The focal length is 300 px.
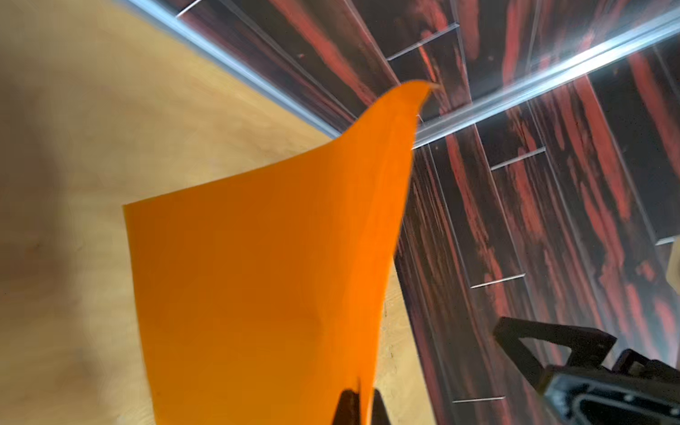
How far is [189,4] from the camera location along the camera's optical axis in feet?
1.133

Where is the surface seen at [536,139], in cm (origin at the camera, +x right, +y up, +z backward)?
(41.8, 14.3, -63.7)

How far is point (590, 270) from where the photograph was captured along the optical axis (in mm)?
574

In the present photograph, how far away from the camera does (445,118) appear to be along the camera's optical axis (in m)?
0.709

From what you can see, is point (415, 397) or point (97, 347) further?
point (415, 397)

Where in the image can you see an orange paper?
(265, 284)

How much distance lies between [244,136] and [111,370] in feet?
0.821

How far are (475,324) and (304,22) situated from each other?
63.0 centimetres

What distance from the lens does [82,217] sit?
199mm

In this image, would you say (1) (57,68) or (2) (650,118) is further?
(2) (650,118)

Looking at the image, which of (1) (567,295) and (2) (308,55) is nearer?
(2) (308,55)

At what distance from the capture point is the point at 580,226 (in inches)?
23.15

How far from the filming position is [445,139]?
72.0 cm

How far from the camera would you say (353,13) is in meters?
0.402

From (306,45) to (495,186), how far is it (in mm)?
480

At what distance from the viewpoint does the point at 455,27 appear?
460 mm

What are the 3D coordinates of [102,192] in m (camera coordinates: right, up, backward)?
(-0.159, 0.012, -0.214)

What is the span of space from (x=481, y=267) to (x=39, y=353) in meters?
0.690
